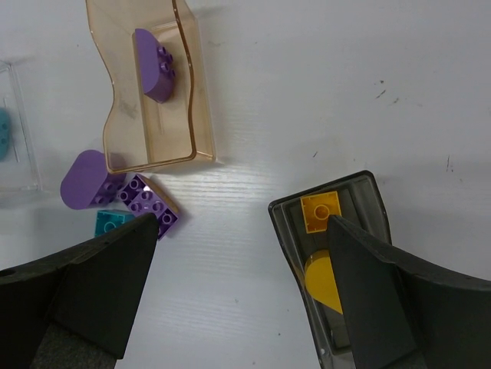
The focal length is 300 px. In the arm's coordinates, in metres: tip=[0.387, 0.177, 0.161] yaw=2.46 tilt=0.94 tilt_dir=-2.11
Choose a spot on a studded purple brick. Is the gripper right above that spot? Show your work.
Studded purple brick: at (87, 186)
Going straight down, the gripper lands at: (275, 210)
Error right in the image ≈ -0.179 m
Error up in the image ≈ 0.022 m
Image right, in the arm's axes = (cos(yaw), sin(yaw)) = (cos(2.46), sin(2.46)) = (-0.777, 0.630)
Image up, in the arm's axes = (-sin(yaw), cos(yaw)) = (-0.630, -0.777)
Move = error right * image right + error up * image up = -0.179 * (-0.777, 0.630) + 0.022 * (-0.630, -0.777) = (0.125, -0.130) m
Target = tip + move = (0.387, 0.177) + (0.125, -0.130) = (0.512, 0.047) m
Length of the move = sqrt(0.125^2 + (-0.130)^2) = 0.180 m
Lined up (within 0.02 m)? 0.180 >= 0.02, so no
